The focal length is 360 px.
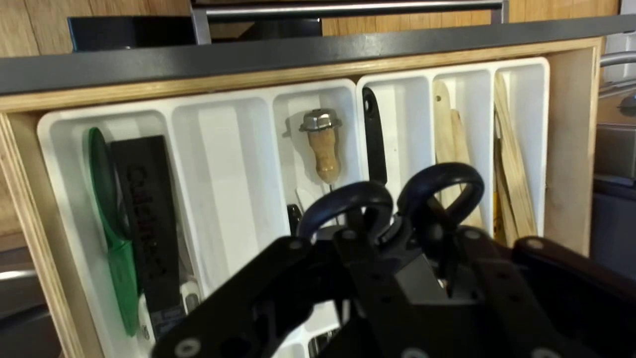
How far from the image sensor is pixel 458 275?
0.12 meters

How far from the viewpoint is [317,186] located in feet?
1.41

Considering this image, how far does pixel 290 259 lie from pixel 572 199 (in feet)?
1.77

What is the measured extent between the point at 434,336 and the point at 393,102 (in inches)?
15.51

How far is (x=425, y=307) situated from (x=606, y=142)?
22.28 inches

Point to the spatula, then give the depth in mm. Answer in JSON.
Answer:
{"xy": [375, 138], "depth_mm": 431}

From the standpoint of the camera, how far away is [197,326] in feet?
0.28

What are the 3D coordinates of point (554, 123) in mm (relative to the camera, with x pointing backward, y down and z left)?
(-506, -79, -326)

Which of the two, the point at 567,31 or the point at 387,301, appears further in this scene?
the point at 567,31

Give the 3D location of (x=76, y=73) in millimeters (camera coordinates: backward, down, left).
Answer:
(-259, -76, 173)

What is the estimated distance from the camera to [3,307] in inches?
23.71

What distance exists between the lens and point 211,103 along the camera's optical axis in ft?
1.19

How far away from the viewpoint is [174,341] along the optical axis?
8.1 centimetres

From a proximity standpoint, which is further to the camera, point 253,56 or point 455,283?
point 253,56

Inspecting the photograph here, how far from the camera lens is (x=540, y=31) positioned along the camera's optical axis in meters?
0.40

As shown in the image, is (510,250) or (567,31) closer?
(510,250)

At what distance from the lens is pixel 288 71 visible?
0.33 metres

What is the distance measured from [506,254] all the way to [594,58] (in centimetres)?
46.3

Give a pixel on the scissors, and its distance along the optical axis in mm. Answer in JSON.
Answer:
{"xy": [409, 196], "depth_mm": 163}
